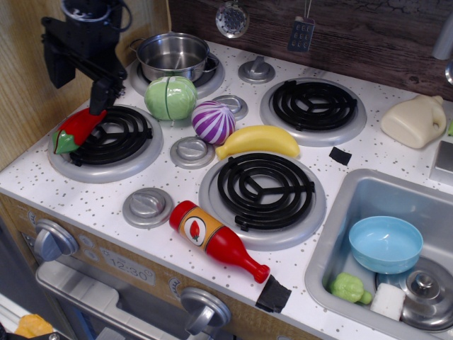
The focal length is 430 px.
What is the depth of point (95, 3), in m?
0.358
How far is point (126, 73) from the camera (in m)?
0.404
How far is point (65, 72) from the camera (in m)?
0.452
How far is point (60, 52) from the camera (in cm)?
42.5
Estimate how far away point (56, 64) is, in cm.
43.1
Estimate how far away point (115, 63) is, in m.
0.407
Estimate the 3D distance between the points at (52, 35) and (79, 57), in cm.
4.7
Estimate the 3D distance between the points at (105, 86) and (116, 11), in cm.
6.9
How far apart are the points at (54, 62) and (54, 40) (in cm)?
2.1
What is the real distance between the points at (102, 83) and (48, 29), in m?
0.074
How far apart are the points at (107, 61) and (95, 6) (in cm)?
5.8
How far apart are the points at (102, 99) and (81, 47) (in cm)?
5.2
